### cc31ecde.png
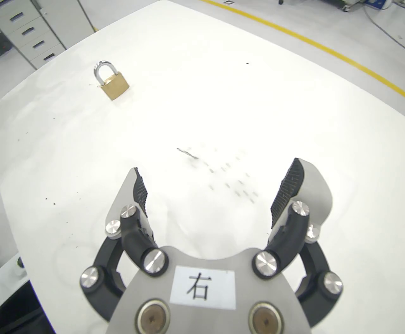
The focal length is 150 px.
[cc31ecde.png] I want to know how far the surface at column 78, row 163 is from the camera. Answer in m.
0.230

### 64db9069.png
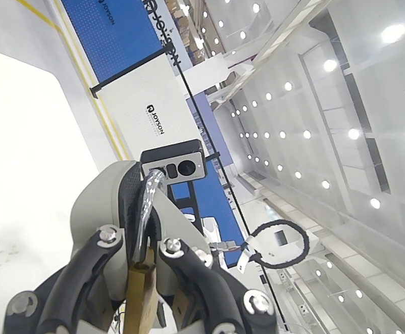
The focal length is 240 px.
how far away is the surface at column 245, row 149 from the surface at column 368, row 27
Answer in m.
4.303

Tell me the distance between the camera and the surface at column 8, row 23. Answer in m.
1.572

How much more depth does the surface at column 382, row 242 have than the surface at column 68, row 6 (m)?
2.809

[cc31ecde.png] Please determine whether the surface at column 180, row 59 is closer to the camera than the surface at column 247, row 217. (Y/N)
N

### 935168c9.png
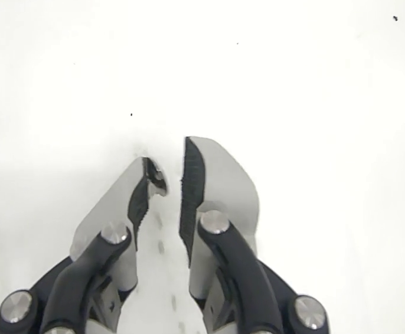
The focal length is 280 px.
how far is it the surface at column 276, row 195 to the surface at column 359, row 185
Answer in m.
0.059

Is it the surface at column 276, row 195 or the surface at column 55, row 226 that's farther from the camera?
surface at column 276, row 195

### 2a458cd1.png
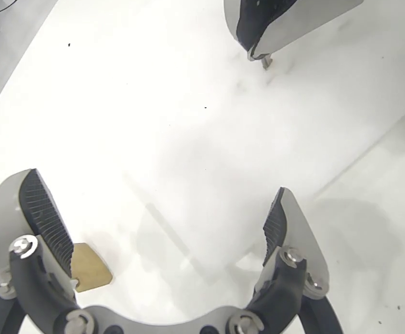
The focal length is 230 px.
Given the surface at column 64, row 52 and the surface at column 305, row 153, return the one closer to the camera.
surface at column 305, row 153

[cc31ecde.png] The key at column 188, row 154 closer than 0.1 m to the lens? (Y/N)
N

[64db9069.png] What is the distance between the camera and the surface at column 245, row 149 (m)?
7.969

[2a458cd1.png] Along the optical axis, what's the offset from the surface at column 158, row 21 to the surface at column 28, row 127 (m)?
0.040

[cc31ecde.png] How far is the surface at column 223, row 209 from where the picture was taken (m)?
0.183

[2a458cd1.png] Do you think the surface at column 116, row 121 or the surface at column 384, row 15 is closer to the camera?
surface at column 384, row 15

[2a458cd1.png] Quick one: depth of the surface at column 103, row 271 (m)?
0.172

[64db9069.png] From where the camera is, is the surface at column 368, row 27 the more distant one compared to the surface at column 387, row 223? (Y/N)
N

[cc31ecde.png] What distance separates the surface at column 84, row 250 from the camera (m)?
0.177

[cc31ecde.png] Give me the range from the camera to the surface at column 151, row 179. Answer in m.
0.207

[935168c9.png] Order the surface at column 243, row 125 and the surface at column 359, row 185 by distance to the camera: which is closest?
surface at column 243, row 125

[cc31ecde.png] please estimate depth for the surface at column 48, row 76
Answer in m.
0.342

